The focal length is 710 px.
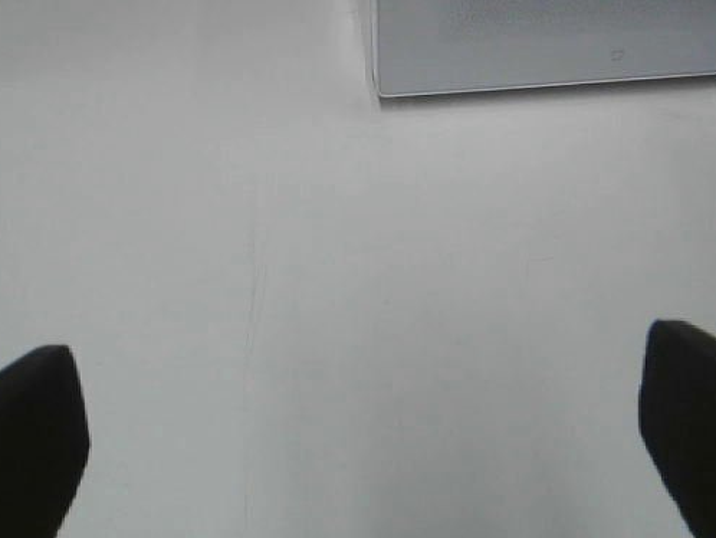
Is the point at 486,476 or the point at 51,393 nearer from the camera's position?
the point at 51,393

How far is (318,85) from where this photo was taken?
0.554m

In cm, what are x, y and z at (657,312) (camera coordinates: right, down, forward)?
(17.5, 2.5, 41.8)

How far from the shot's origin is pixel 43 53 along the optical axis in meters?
0.595

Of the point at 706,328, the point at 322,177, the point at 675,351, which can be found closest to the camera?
the point at 675,351

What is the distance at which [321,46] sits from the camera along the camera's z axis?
58.4 cm

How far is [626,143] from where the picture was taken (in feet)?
1.640

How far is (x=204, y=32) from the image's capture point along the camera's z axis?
0.602 m

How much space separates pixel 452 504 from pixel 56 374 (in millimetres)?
283

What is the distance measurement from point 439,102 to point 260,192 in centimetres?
15.5

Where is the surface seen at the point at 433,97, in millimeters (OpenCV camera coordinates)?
(58, -133, 538)

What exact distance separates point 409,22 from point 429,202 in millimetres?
121

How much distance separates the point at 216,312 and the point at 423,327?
12.5 cm

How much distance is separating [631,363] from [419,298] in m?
0.124

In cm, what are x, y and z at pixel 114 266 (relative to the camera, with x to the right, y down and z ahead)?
(-15.5, -0.2, 45.8)

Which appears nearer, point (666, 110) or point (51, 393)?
point (51, 393)

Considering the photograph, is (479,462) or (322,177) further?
(322,177)

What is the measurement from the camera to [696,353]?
10.6 cm

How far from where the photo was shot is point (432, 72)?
0.501m

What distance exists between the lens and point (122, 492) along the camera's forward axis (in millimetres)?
373

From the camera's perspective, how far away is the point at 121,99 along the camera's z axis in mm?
555

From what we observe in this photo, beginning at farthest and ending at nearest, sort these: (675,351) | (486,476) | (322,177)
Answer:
1. (322,177)
2. (486,476)
3. (675,351)

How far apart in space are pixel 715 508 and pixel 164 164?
0.461 m
